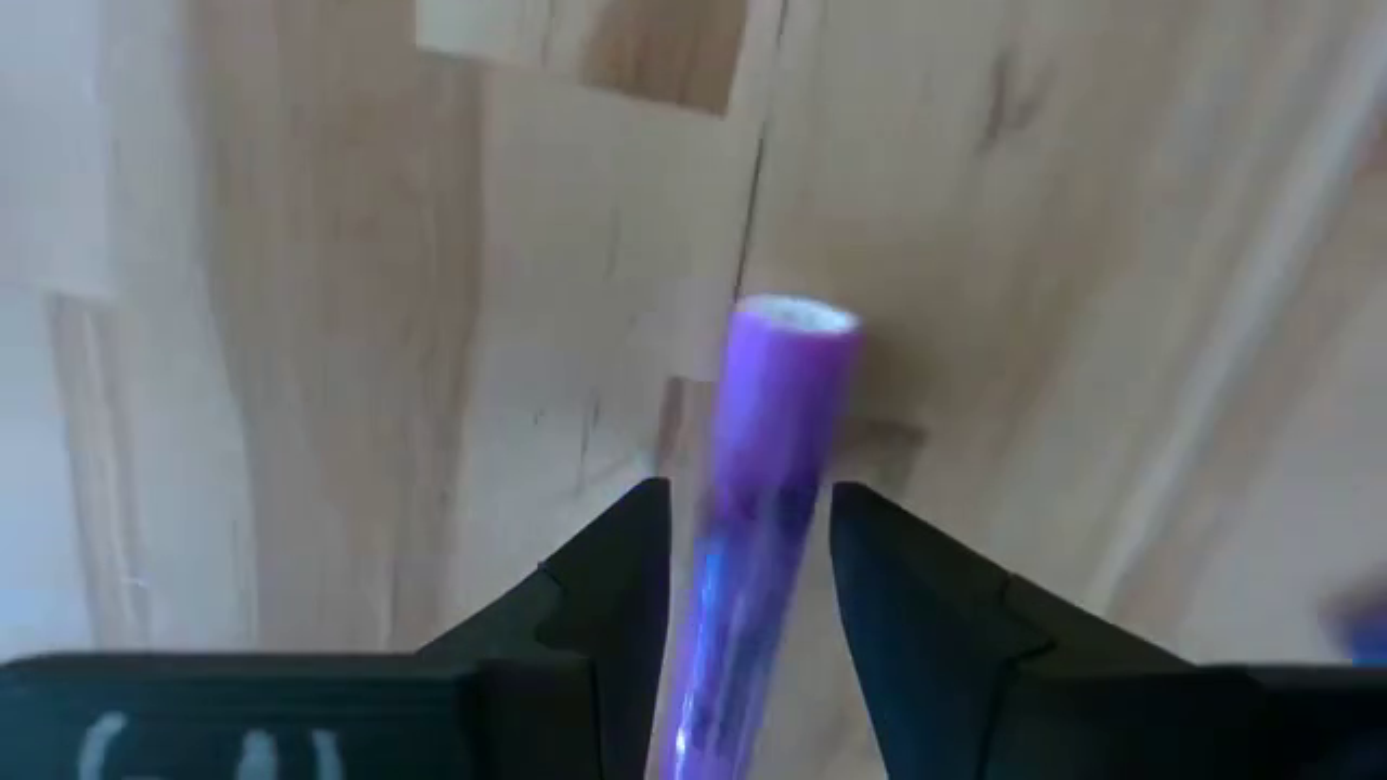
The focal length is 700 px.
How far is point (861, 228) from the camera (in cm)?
10.3
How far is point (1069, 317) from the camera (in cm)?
10.7
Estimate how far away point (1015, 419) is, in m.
0.114
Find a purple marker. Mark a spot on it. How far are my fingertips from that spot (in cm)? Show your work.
Where the fingertips would meet: at (763, 520), depth ≈ 11.0 cm
Purple marker: at (774, 412), depth ≈ 10.5 cm
Ahead = object depth − fingertip depth = 10.5 − 11.0 = -0.5 cm
Right of the fingertips ≈ 0.1 cm
Down from the fingertips ≈ -1.7 cm
Straight-line distance = √(ahead² + right² + down²) = √((-0.5)² + 0.1² + (-1.7)²) = 1.8 cm
